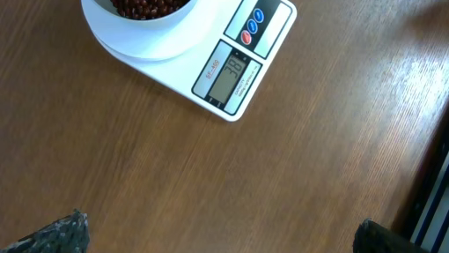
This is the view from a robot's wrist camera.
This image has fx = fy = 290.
the scale at (206, 55) z distance from camera - 12 inches
end effector approach distance the display at (234, 67) - 10 inches
the scale at (206, 55) left/right of gripper - left
